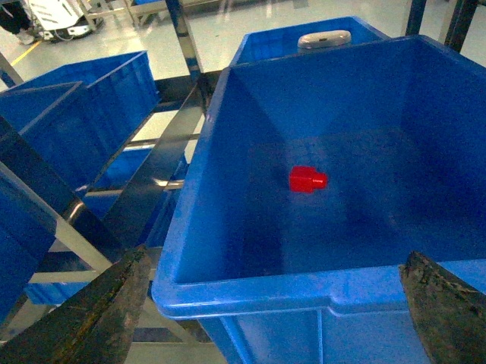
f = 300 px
the red block seen at (307, 180) span across:
6 cm.
farther from viewpoint the red block seen at (307, 180) vs the blue crate seen at (250, 291):
The red block.
measured distance the red block seen at (307, 180) to the blue crate seen at (250, 291):
34 cm.
